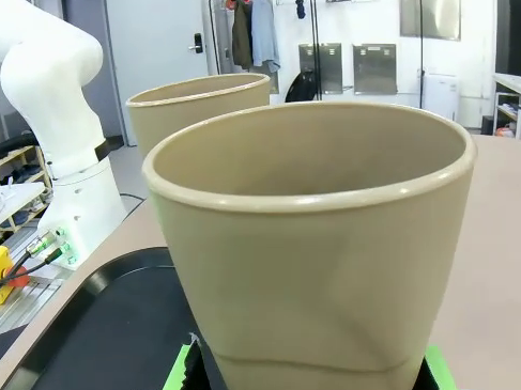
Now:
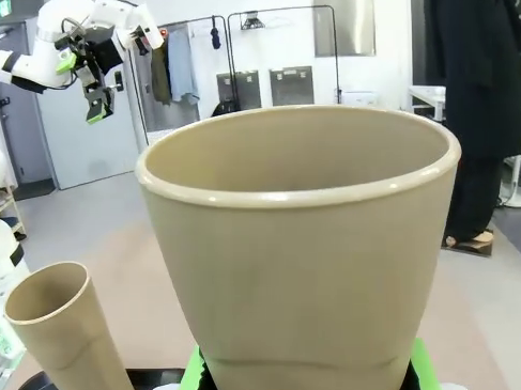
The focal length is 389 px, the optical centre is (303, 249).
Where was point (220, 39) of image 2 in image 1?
[305, 9]
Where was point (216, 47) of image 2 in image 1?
[301, 17]
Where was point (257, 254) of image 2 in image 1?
moved
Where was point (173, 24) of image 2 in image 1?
out of view
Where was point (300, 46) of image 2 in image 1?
[385, 23]
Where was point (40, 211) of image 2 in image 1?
hidden
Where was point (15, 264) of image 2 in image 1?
[99, 159]
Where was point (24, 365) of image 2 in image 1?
[102, 251]
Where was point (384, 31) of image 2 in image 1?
[470, 17]
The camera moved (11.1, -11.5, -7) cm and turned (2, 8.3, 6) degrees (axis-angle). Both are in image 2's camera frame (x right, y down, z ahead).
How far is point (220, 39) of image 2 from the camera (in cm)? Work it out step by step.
In image 1: (305, 9)
Lens distortion: too large to triangulate
Depth ~ 328.5 cm
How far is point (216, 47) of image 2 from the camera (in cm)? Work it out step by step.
In image 1: (301, 17)
Lens distortion: too large to triangulate
Depth ~ 328.9 cm
